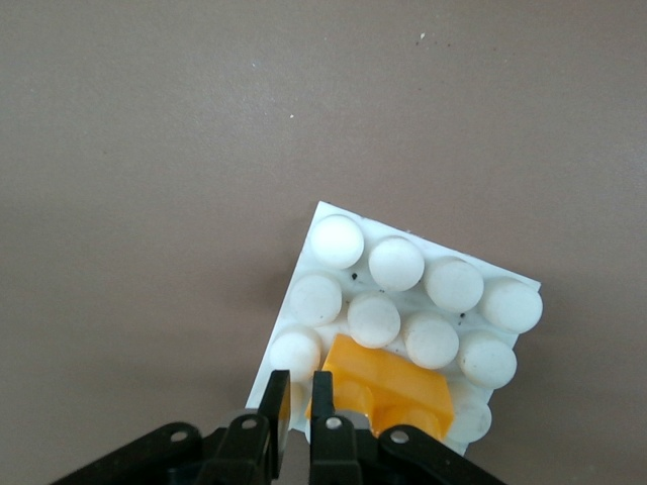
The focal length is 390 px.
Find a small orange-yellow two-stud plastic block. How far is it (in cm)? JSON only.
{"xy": [378, 384], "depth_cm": 17.8}
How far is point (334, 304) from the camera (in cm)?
19.6
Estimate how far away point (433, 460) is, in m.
0.099
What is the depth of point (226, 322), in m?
0.223
